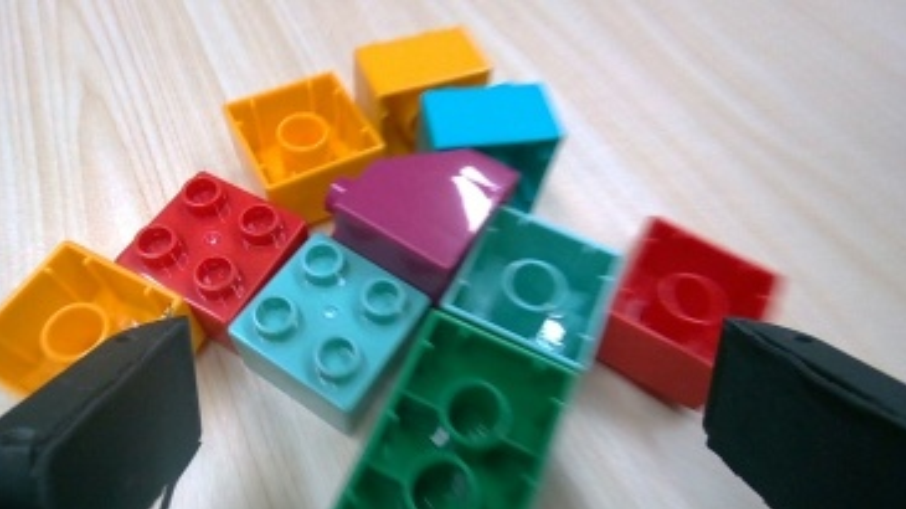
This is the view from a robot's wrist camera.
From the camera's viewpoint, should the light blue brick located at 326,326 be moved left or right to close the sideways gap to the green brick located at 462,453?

Right

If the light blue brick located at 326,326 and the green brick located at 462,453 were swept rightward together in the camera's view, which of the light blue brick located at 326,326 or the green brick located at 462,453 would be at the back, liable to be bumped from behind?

The light blue brick

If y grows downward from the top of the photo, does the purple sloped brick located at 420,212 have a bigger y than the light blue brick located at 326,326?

No

